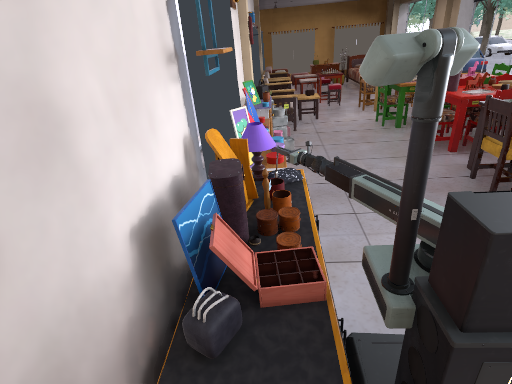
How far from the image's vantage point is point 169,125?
1303mm

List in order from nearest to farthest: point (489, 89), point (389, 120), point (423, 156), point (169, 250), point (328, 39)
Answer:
point (423, 156)
point (169, 250)
point (489, 89)
point (389, 120)
point (328, 39)

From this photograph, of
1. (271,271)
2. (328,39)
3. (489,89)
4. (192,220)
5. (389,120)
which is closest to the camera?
(192,220)

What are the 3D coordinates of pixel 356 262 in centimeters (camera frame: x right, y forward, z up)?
(74.4, 225.2, -52.2)

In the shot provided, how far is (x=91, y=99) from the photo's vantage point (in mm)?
763

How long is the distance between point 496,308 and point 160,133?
1.145 m

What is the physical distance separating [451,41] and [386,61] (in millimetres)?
127

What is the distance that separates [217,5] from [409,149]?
195.9cm

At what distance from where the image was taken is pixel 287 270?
115.4 centimetres

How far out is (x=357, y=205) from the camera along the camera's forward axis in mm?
2989

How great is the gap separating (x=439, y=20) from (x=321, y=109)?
12.754 feet

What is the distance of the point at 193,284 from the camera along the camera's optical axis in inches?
46.39

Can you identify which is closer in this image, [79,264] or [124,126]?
[79,264]

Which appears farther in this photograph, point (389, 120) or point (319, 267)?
point (389, 120)

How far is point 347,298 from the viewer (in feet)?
6.411

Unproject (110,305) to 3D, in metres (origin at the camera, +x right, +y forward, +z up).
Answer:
(-0.384, 0.804, -0.300)

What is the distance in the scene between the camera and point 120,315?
850 mm

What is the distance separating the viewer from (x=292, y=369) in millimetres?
846

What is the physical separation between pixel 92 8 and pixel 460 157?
4.300m

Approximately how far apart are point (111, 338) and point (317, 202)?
2.531 meters

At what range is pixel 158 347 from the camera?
3.573ft

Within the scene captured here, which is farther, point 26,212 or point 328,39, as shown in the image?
point 328,39

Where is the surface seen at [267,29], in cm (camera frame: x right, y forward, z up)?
(41.5, 1097.3, 586.1)
